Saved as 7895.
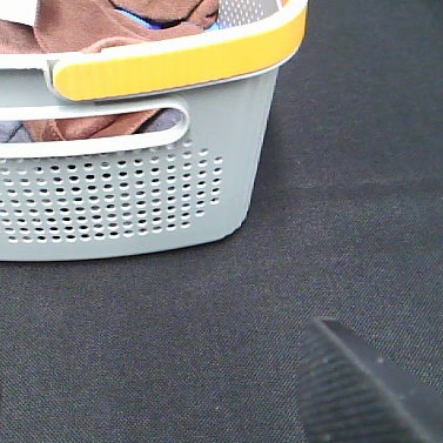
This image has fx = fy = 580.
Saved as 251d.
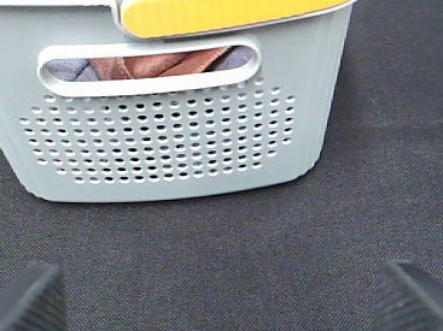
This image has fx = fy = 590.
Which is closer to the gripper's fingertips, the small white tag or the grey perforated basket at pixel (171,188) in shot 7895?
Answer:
grey perforated basket
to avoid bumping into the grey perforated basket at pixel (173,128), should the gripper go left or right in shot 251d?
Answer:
right
